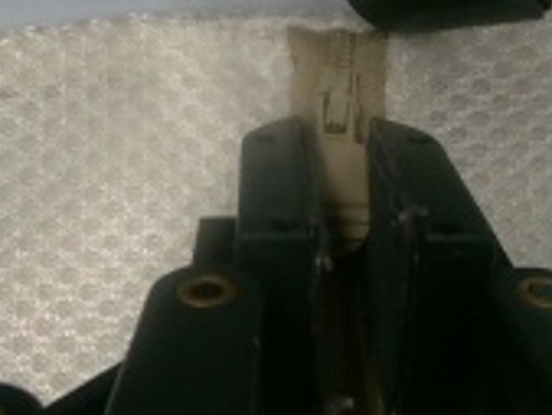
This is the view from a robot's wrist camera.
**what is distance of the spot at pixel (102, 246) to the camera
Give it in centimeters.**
11.4

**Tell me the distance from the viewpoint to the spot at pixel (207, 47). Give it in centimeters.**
12.0

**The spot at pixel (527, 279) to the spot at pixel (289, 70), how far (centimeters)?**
5.3

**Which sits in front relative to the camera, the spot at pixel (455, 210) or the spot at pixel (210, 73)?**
spot at pixel (455, 210)

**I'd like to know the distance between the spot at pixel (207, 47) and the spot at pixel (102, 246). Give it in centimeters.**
3.8

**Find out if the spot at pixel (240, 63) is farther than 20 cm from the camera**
no

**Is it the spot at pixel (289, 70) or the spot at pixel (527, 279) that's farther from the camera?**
spot at pixel (289, 70)

